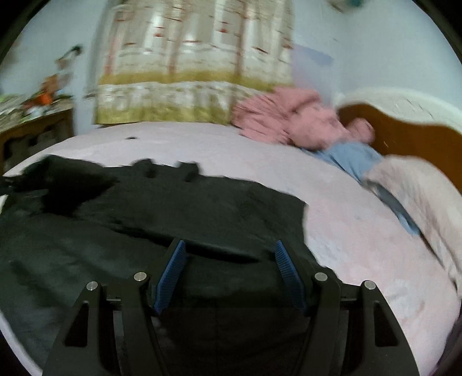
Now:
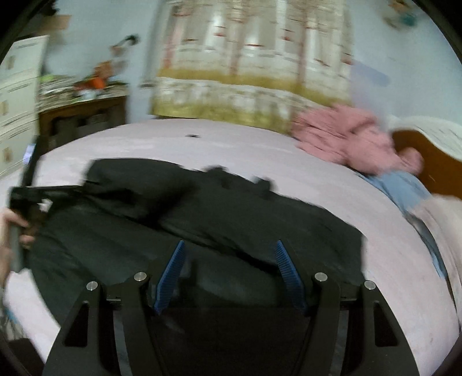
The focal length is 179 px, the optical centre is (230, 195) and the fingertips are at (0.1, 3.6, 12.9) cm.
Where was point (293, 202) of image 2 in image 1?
[219, 180]
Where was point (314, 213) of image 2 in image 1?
[243, 188]
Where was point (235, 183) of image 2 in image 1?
[159, 171]
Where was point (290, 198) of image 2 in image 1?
[216, 177]
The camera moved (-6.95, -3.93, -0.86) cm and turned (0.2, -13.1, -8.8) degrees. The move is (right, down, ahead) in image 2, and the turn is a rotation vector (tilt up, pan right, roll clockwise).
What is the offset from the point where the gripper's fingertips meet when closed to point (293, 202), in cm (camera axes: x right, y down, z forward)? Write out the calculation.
Match in image 1: (219, 180)
Lens distortion: too large to triangulate
Depth by eye: about 34.7 cm
Right of the camera: about 12.8 cm
Down from the camera: about 1.4 cm
Offset = (right, down, depth) - fingertips = (12.8, 1.4, 34.7) - (0.1, 3.6, 12.9) = (12.7, -2.2, 21.8) cm
Would closing now pinch that exact spot? no
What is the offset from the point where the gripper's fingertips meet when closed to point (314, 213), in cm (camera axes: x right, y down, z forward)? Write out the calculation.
Match in image 1: (243, 188)
Lens distortion: too large to triangulate
Depth by eye: about 31.4 cm
Right of the camera: about 16.0 cm
Down from the camera: about 3.4 cm
Offset = (right, down, depth) - fingertips = (16.0, 3.4, 31.4) - (0.1, 3.6, 12.9) = (15.9, -0.2, 18.5) cm
Would closing now pinch that exact spot? no
